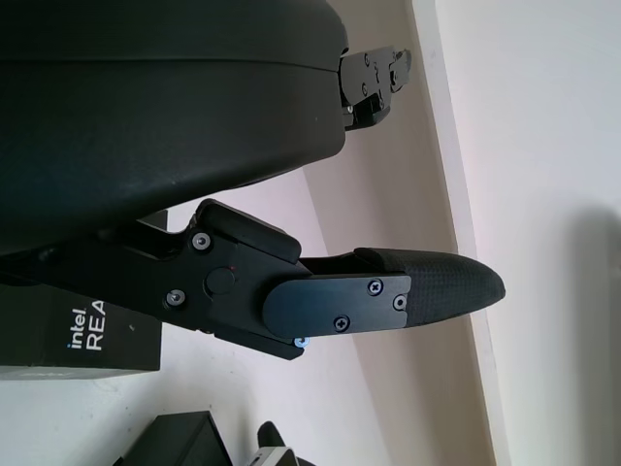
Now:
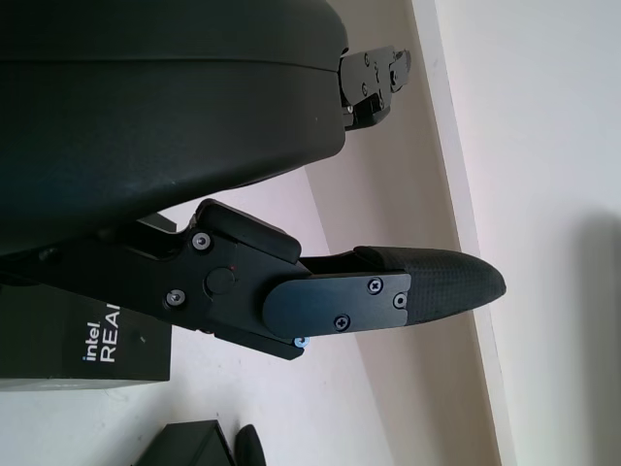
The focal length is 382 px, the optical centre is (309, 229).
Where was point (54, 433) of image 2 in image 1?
[40, 422]
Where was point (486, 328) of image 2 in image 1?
[482, 324]
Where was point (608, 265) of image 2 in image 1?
[604, 263]
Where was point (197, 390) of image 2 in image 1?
[189, 382]
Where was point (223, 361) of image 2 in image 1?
[216, 354]
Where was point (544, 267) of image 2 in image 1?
[541, 264]
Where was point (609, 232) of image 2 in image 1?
[606, 230]
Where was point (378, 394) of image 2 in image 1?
[373, 391]
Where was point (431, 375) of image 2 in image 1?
[426, 372]
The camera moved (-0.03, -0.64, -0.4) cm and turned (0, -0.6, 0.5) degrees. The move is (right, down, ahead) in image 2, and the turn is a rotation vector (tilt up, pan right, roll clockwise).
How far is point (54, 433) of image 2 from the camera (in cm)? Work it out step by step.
In image 1: (40, 422)
Lens distortion: small
With the camera's turn undone = (40, 422) rotated by (0, 0.6, -0.5) degrees = (48, 423)
Disparity in y = 423 - 433 = -10 px
Pixels from centre = 423 - 229 = 194 px
Depth = (focal length · move down - pixels from centre · move ahead) / disparity = (382 · (-0.64) - 194 · (-0.4)) / (-10) = (-244.48 - (-77.6)) / (-10) = -166.88 / (-10) = 16.7 cm
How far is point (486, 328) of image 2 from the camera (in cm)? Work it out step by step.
In image 1: (482, 324)
Lens distortion: small
With the camera's turn undone = (482, 324) rotated by (0, 0.6, -0.5) degrees = (488, 323)
Disparity in y = 323 - 328 = -5 px, too small to triangulate
Depth by eye ≈ 48.3 cm
